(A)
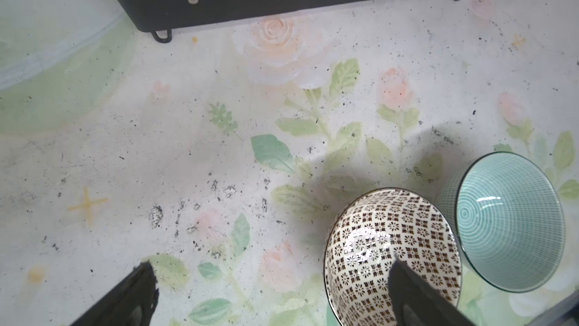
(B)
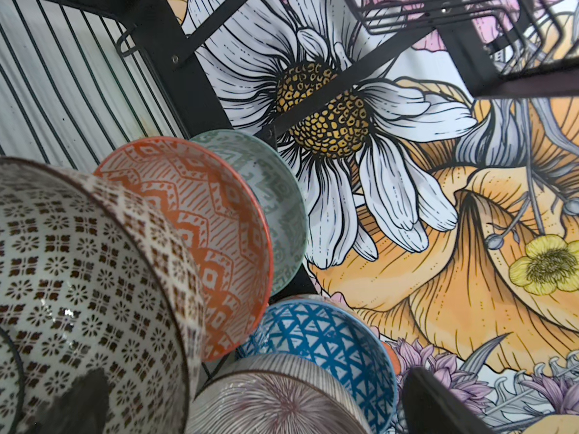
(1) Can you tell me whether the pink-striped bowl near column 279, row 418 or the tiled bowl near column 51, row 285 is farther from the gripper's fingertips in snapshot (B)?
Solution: the pink-striped bowl
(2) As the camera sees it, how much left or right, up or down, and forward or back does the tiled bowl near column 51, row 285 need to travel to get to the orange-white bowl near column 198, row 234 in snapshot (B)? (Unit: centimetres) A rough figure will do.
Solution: 6 centimeters right; 2 centimeters up; 6 centimeters forward
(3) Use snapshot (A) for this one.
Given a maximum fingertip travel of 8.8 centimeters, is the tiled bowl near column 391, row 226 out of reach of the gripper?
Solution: yes
